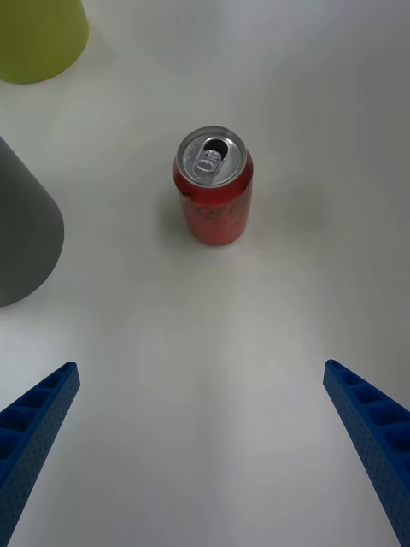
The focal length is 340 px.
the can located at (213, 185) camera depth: 10 in
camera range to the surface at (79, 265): 15 in
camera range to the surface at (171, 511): 12 in
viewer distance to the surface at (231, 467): 12 in
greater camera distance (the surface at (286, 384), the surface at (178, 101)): The surface at (178, 101)
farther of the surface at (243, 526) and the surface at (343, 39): The surface at (343, 39)
